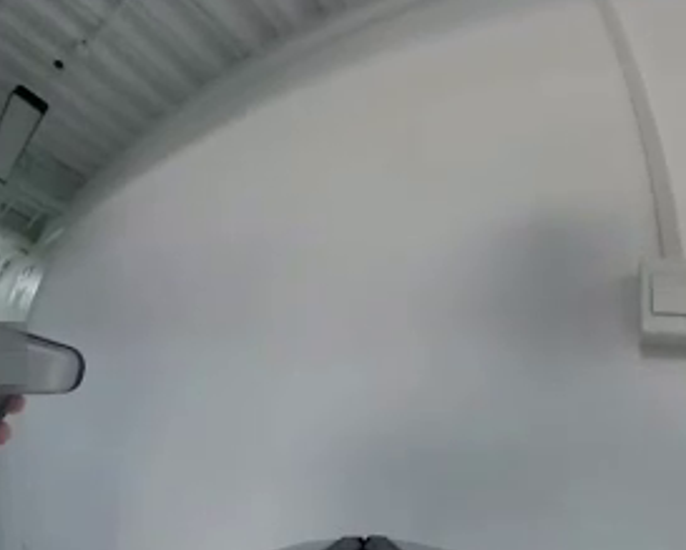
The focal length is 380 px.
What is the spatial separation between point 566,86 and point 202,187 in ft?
3.22

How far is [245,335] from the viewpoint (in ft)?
2.33

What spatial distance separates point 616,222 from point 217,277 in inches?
30.24

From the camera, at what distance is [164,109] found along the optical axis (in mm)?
1982

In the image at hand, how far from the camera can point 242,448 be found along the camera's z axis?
582 mm

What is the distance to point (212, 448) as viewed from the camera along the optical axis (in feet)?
2.05

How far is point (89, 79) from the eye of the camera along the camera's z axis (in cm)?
181.3

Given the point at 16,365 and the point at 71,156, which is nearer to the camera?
the point at 16,365

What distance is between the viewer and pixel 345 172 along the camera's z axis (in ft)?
2.54

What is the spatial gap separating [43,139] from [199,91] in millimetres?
1478

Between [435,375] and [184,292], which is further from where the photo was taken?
[184,292]

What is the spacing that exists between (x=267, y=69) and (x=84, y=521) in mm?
1564

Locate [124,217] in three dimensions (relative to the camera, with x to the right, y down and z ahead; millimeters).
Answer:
(-921, -272, 1542)

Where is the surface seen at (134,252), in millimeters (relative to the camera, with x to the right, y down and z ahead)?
(-724, -100, 1272)

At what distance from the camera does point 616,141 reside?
18.71 inches

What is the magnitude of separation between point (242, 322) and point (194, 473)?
0.993ft

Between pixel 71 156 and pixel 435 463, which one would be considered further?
pixel 71 156

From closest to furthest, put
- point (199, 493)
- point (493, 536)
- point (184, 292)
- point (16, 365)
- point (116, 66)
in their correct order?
point (16, 365), point (493, 536), point (199, 493), point (184, 292), point (116, 66)

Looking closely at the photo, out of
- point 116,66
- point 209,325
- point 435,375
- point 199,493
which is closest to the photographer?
point 435,375

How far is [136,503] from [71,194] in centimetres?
291.5

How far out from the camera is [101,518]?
747mm

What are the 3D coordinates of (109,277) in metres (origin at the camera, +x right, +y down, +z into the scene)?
(-0.871, -0.020, 1.332)

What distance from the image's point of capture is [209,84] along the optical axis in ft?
5.67
